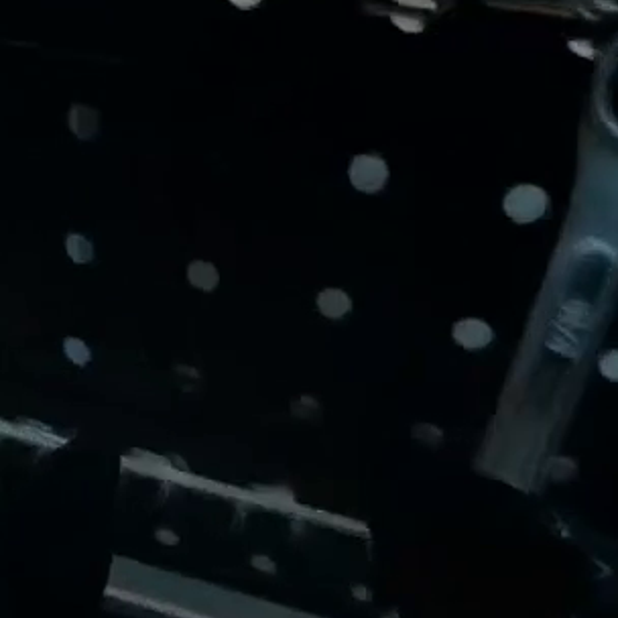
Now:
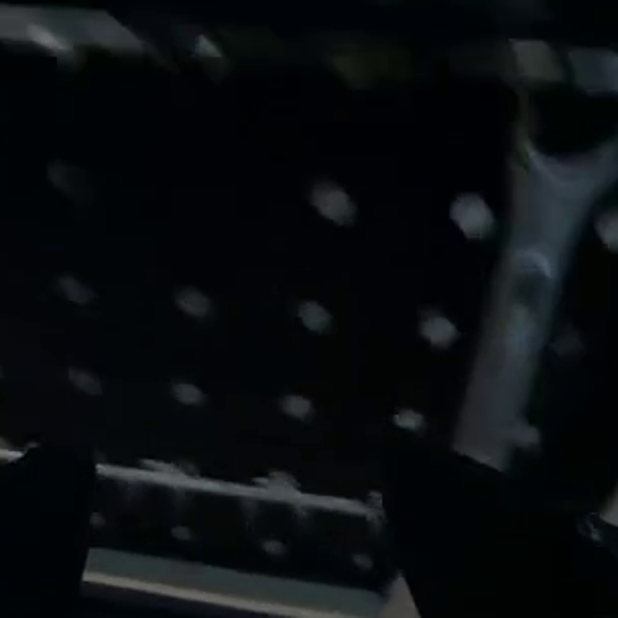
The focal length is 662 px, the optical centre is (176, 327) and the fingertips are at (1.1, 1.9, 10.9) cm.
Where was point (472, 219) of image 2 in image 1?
[525, 204]
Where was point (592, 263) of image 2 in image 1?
out of view
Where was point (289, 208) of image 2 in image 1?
[319, 178]
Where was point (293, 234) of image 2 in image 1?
[320, 208]
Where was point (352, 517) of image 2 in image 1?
[350, 537]
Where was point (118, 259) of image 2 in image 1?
[129, 219]
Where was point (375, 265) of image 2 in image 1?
[408, 251]
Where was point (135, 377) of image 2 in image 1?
[132, 352]
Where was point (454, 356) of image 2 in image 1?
[490, 362]
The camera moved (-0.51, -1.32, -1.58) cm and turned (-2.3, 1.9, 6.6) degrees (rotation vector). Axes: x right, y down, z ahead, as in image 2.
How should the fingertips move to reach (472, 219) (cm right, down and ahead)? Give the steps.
In image 1: (525, 204)
Lens distortion: small
Without the rotation = (525, 204) rotated by (2.3, -1.9, -6.6) degrees = (483, 141)
Shift in y = 141 - 219 = -78 px
Pixels from centre = 141 - 327 = -186 px
Depth = (focal length * move down - pixels from centre * move ahead) / shift = (662 * (-1.32) - (-186) * (-1.58)) / (-78) = (-873.84 - 293.88) / (-78) = -1167.72 / (-78) = 15.0 cm
Right of the camera = (x - centre x) * depth / focal length = (472 - 176) * 15.0 / 662 = 6.7 cm
Down from the camera = (y - centre y) * depth / focal length = (219 - 327) * 15.0 / 662 = -2.4 cm
From the fingertips = (right, down, depth) - fingertips = (6.7, -2.4, 15.0) - (1.1, 1.9, 10.9) = (5.6, -4.3, 4.1) cm
If I closed now, would that point be between the fingertips? no
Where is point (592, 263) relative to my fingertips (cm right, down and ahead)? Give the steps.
In image 1: out of view, so can't triangulate
Depth by eye: about 15.3 cm
Right of the camera = (x - centre x) * depth / focal length = (592 - 176) * 15.3 / 662 = 9.6 cm
Down from the camera = (y - centre y) * depth / focal length = (263 - 327) * 15.3 / 662 = -1.5 cm
From the fingertips = (right, down, depth) - fingertips = (9.6, -1.5, 15.3) - (1.1, 1.9, 10.9) = (8.5, -3.4, 4.4) cm
If I closed now, would that point be between the fingertips? no
